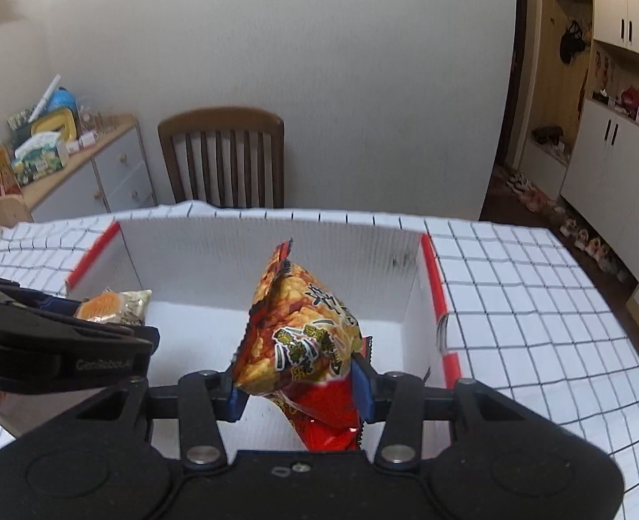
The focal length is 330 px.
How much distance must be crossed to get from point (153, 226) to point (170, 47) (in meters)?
0.886

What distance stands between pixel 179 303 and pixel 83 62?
42.40 inches

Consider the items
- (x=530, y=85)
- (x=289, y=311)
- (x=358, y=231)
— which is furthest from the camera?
(x=530, y=85)

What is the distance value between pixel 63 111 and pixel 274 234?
3.140 ft

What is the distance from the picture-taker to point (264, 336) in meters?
0.114

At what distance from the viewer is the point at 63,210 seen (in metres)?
0.601

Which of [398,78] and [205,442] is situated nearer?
[205,442]

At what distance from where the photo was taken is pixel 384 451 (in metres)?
0.056

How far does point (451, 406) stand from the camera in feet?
0.268

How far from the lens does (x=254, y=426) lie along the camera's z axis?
22.9 cm

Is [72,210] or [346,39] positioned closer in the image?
[72,210]

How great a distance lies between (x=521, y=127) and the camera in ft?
7.614

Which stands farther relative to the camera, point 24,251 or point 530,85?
point 530,85

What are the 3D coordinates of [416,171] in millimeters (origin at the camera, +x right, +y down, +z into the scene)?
(343, -316, 1111)

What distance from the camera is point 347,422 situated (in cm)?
13.0

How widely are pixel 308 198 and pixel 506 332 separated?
3.110 ft

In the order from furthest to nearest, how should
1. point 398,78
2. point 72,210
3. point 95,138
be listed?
1. point 398,78
2. point 95,138
3. point 72,210

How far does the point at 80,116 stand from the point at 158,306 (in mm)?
925

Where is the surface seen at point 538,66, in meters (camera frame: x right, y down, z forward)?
(1.811, -1.617, 1.920)

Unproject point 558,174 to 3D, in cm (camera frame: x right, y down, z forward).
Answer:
(181.9, -67.6, 197.8)

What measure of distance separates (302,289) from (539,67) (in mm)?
3031

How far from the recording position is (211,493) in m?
0.043

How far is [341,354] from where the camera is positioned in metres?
0.125
